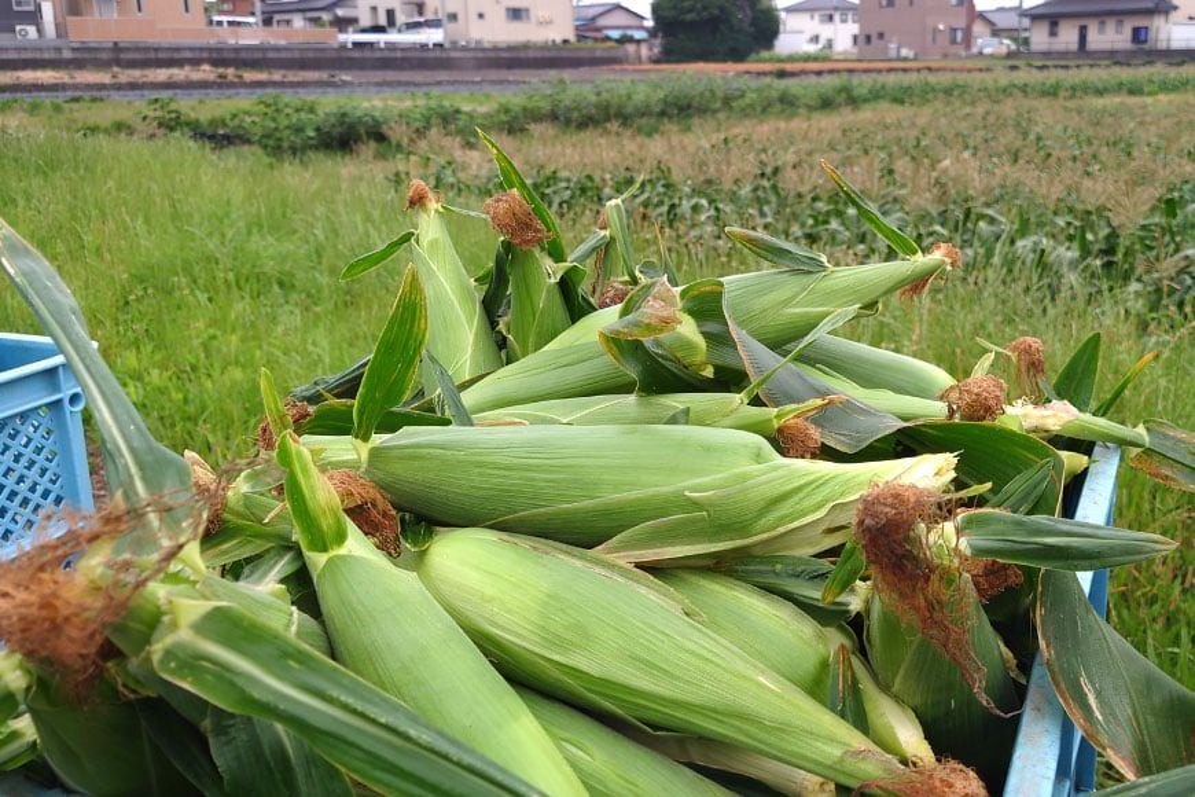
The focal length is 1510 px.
the corn stalk leaf seen at x=1055, y=540 camera depth: 24 in
distance camera to the green corn husk seen at x=621, y=498: 26 in
camera range to the spot at x=474, y=573: 25 in
the spot at x=661, y=309 depth from viewpoint: 29 in
the spot at x=712, y=470 depth value: 26 in
camera range to the spot at x=738, y=480: 26 in
Euclidean the green corn husk seen at x=621, y=498–the corn stalk leaf seen at x=1055, y=540: 7 in
